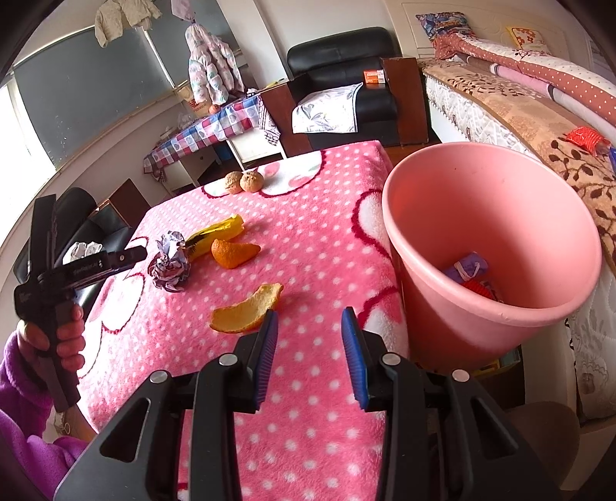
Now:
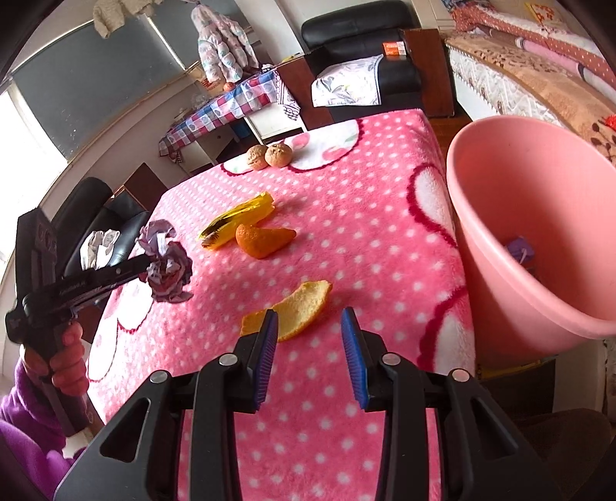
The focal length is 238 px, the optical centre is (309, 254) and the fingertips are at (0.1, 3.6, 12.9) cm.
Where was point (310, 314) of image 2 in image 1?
[266, 310]
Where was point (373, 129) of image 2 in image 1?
[334, 159]
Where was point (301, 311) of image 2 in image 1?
[260, 308]
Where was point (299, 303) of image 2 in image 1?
[259, 302]
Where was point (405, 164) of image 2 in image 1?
[355, 191]
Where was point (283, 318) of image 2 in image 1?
[246, 314]
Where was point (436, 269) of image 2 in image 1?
[367, 274]
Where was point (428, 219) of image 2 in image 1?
[365, 234]
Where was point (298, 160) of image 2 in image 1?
[268, 186]
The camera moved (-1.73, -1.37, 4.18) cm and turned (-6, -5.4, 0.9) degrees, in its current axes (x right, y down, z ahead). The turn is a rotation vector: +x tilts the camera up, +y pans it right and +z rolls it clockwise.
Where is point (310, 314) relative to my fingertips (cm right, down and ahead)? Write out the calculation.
In image 1: (266, 310)
Lens distortion: small
Without the rotation = (266, 310) rotated by (6, 5.4, -0.9) degrees = (290, 284)
Disparity in y = 284 − 314 = -30 px
Pixels from centre = 284 − 254 = 30 px
Depth = (focal length × move down − pixels from centre × move ahead) ÷ disparity = (238 × (-1.37) − 30 × 4.18) ÷ (-30) = (-326.06 − 125.4) ÷ (-30) = -451.46 ÷ (-30) = 15.0 cm
Right of the camera = (x − centre x) × depth ÷ focal length = (310 − 309) × 15.0 ÷ 238 = 0.1 cm
Down from the camera = (y − centre y) × depth ÷ focal length = (314 − 254) × 15.0 ÷ 238 = 3.8 cm
Offset = (right, down, depth) − fingertips = (0.1, 3.8, 15.0) − (0.1, 3.6, 12.9) = (0.0, 0.2, 2.1) cm
Would closing now pinch that exact spot? no
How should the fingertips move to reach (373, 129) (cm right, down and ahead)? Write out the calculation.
In image 1: (334, 159)
Lens distortion: too large to triangulate
Depth by eye ≈ 25.9 cm
Right of the camera ≈ 8.0 cm
Down from the camera ≈ -15.5 cm
Offset = (right, down, depth) − fingertips = (8.0, -15.5, 25.9) − (0.1, 3.6, 12.9) = (7.9, -19.1, 13.0) cm
Would closing now pinch that exact spot? no
